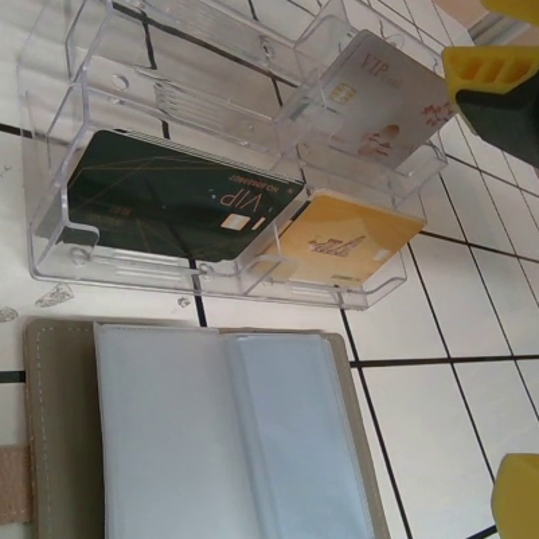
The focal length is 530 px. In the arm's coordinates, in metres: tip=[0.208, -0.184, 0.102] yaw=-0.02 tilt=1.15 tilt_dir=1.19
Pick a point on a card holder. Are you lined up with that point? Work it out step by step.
Card holder: at (203, 469)
Going straight down, the gripper lands at: (38, 530)
Offset right in the picture: about 0.053 m
Offset up in the picture: about 0.024 m
Picture right, in the arm's axes = (cos(yaw), sin(yaw)) = (cos(-0.02), sin(-0.02)) = (1.000, -0.020)
Picture up, in the arm's axes = (-sin(yaw), cos(yaw)) = (0.020, 1.000)
Move = offset right * picture right + offset up * picture up = 0.053 * (1.000, -0.020) + 0.024 * (0.020, 1.000) = (0.053, 0.023) m
New position = tip + move = (0.208, -0.184) + (0.053, 0.023) = (0.261, -0.161) m
Length of the move = sqrt(0.053^2 + 0.023^2) = 0.058 m
Lined up (within 0.02 m)? 0.058 >= 0.02, so no
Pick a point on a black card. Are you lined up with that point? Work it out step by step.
Black card: at (163, 206)
Going straight down, the gripper lands at: (38, 530)
Offset right in the picture: about 0.015 m
Offset up in the picture: about 0.110 m
Picture right, in the arm's axes = (cos(yaw), sin(yaw)) = (cos(-0.02), sin(-0.02)) = (1.000, -0.020)
Picture up, in the arm's axes = (-sin(yaw), cos(yaw)) = (0.020, 1.000)
Move = offset right * picture right + offset up * picture up = 0.015 * (1.000, -0.020) + 0.110 * (0.020, 1.000) = (0.017, 0.110) m
New position = tip + move = (0.208, -0.184) + (0.017, 0.110) = (0.225, -0.074) m
Length of the move = sqrt(0.017^2 + 0.110^2) = 0.111 m
Lined up (within 0.02 m)? 0.111 >= 0.02, so no
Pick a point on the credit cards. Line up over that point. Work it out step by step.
Credit cards: at (242, 206)
Going straight down, the gripper lands at: (38, 530)
Offset right in the picture: about 0.046 m
Offset up in the picture: about 0.121 m
Picture right, in the arm's axes = (cos(yaw), sin(yaw)) = (cos(-0.02), sin(-0.02)) = (1.000, -0.020)
Picture up, in the arm's axes = (-sin(yaw), cos(yaw)) = (0.020, 1.000)
Move = offset right * picture right + offset up * picture up = 0.046 * (1.000, -0.020) + 0.121 * (0.020, 1.000) = (0.048, 0.120) m
New position = tip + move = (0.208, -0.184) + (0.048, 0.120) = (0.256, -0.064) m
Length of the move = sqrt(0.048^2 + 0.120^2) = 0.129 m
Lined up before the move (within 0.02 m)? 0.129 >= 0.02, so no
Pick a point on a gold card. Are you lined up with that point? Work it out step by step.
Gold card: at (343, 243)
Going straight down, the gripper lands at: (38, 530)
Offset right in the picture: about 0.116 m
Offset up in the picture: about 0.137 m
Picture right, in the arm's axes = (cos(yaw), sin(yaw)) = (cos(-0.02), sin(-0.02)) = (1.000, -0.020)
Picture up, in the arm's axes = (-sin(yaw), cos(yaw)) = (0.020, 1.000)
Move = offset right * picture right + offset up * picture up = 0.116 * (1.000, -0.020) + 0.137 * (0.020, 1.000) = (0.119, 0.135) m
New position = tip + move = (0.208, -0.184) + (0.119, 0.135) = (0.327, -0.049) m
Length of the move = sqrt(0.119^2 + 0.135^2) = 0.180 m
Lined up (within 0.02 m)? 0.180 >= 0.02, so no
